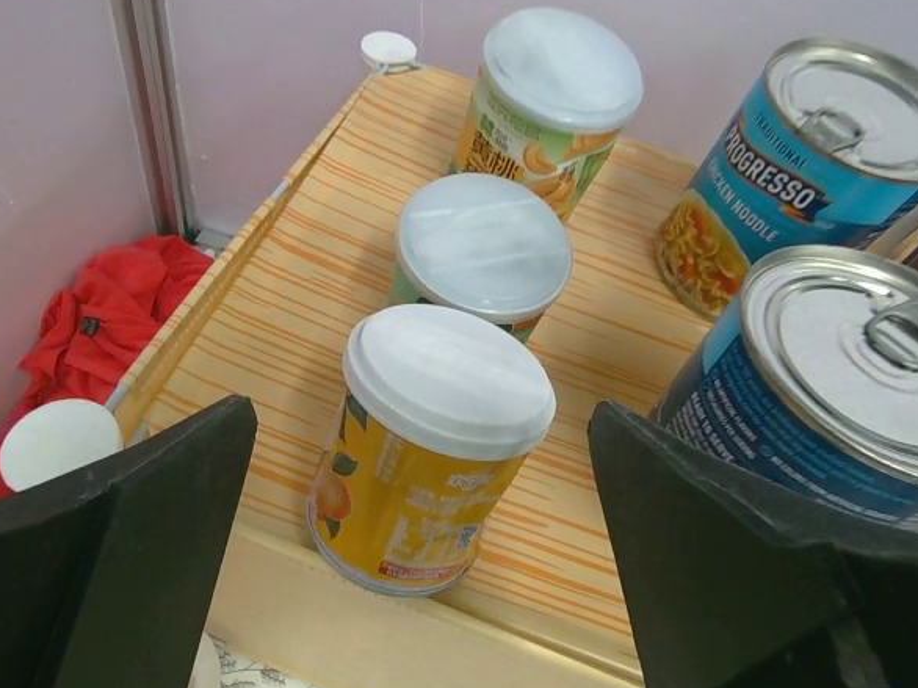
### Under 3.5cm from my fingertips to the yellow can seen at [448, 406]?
Yes.

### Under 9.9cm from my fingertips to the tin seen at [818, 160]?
No.

